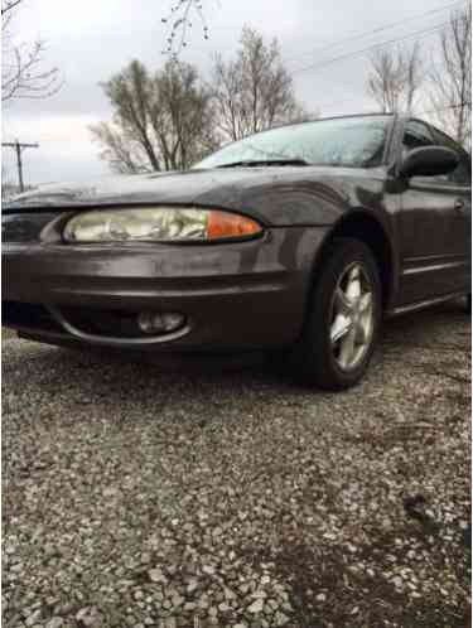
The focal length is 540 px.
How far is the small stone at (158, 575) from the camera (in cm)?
117.4
